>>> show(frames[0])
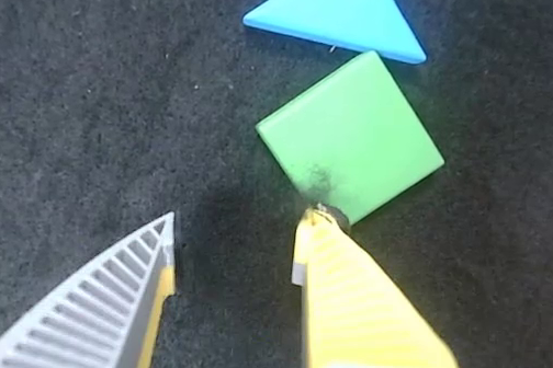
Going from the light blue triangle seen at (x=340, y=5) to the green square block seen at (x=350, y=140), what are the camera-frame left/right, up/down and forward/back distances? Right: 0.003 metres; down: 0.034 metres; forward: 0.000 metres.
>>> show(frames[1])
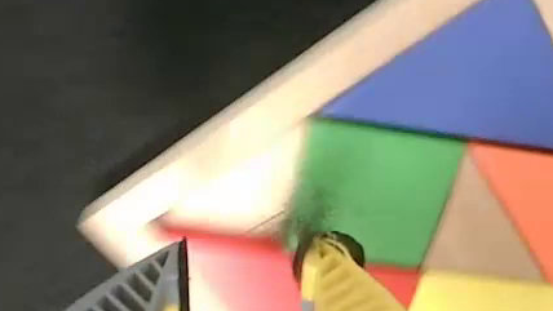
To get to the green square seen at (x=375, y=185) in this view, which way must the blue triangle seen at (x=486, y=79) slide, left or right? Left.
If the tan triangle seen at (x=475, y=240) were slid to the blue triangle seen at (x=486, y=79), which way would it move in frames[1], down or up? Up.
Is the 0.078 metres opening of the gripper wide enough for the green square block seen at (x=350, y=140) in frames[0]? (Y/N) Y.
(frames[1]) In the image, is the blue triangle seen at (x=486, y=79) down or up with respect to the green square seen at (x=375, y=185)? Up.
